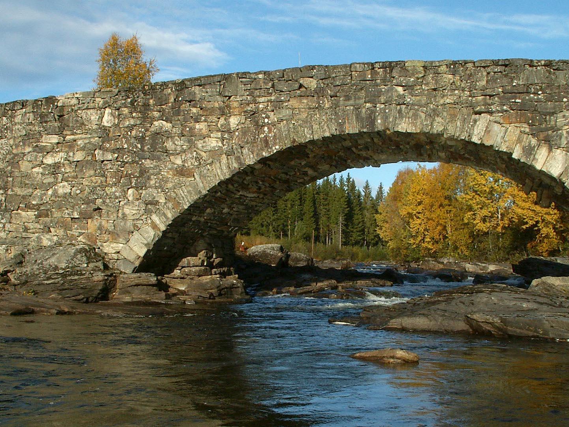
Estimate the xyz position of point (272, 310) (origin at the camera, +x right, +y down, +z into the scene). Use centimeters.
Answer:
(-22, 173, 1053)

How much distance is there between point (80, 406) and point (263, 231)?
4906 centimetres

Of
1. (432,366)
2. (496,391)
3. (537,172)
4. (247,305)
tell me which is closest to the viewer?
(496,391)

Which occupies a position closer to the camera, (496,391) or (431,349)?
(496,391)

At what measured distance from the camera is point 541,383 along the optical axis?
474cm

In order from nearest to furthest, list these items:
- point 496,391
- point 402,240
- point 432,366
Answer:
point 496,391, point 432,366, point 402,240

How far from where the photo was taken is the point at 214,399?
430 centimetres

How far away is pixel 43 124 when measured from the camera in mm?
11741

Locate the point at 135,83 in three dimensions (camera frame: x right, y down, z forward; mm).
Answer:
(-7997, -6985, 31985)

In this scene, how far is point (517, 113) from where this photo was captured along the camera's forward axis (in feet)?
29.5

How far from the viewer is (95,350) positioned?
6.31 m

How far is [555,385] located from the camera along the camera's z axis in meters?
4.68

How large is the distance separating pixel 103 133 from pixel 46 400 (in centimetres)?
795

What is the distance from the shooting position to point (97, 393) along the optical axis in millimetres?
4420

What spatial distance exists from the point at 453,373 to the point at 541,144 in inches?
200

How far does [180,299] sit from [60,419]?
308 inches

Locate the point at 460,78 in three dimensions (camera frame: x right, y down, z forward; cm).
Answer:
(278, -212, 928)

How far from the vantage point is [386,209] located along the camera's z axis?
46.7 meters

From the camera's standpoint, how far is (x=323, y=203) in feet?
194

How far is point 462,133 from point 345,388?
5.81 m

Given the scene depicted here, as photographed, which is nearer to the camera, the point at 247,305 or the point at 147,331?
the point at 147,331

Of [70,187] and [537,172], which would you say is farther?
[70,187]

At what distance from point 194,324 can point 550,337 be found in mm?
4805
